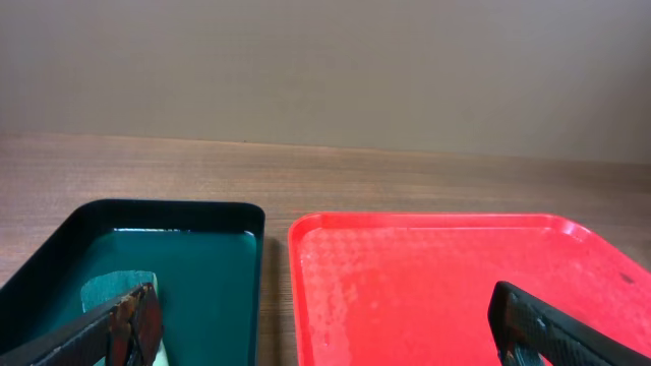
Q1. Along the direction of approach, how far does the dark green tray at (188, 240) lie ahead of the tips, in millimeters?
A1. 217 millimeters

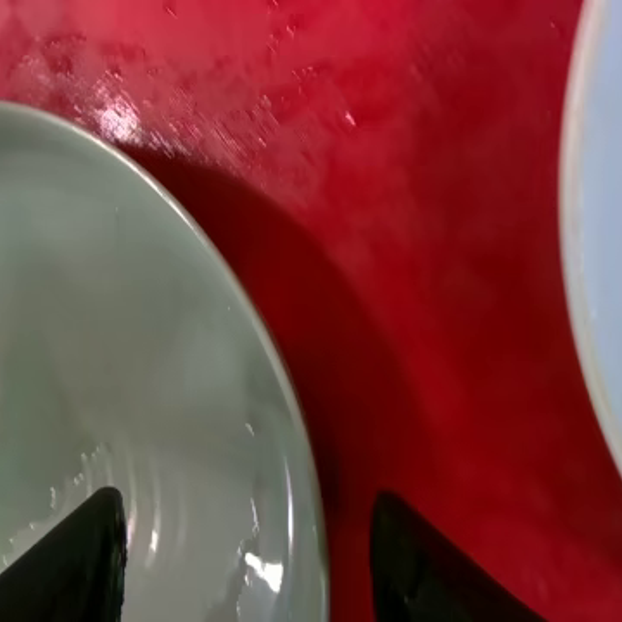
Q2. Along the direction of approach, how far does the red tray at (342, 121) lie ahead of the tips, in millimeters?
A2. 43 millimeters

